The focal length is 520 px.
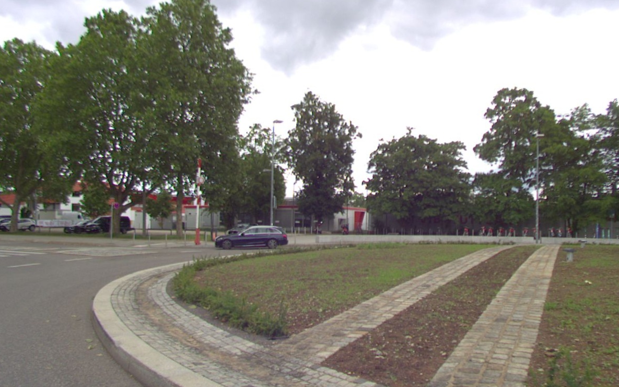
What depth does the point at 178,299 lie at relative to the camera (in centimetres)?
986

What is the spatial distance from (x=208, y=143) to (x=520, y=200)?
31.5 meters

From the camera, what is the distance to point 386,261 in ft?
50.5

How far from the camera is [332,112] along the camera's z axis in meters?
61.4

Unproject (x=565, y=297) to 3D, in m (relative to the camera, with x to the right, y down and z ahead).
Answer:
(4.07, 1.61, 8.03)

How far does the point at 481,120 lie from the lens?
5460 cm

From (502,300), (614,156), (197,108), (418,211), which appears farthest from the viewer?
(418,211)

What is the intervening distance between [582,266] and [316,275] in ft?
21.8

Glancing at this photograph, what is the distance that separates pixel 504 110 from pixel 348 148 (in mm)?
18039

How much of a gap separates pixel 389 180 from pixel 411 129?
5947 millimetres

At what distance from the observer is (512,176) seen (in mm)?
53191

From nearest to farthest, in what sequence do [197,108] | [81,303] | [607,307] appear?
[607,307] < [81,303] < [197,108]

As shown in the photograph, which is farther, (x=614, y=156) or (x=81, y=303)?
(x=614, y=156)

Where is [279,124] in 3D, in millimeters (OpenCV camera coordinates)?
(-2025, -4591, 36270)

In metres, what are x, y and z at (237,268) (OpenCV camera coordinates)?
(-2.26, 2.33, 16.75)

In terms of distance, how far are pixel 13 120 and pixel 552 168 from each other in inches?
2127

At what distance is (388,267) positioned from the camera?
13.9 m

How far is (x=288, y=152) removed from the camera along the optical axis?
63.4m

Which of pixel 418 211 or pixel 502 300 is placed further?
pixel 418 211

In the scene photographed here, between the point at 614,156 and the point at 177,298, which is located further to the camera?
the point at 614,156

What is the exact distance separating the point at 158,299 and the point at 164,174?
35.0 m

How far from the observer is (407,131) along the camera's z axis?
2243 inches

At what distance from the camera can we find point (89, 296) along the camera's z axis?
12201 mm
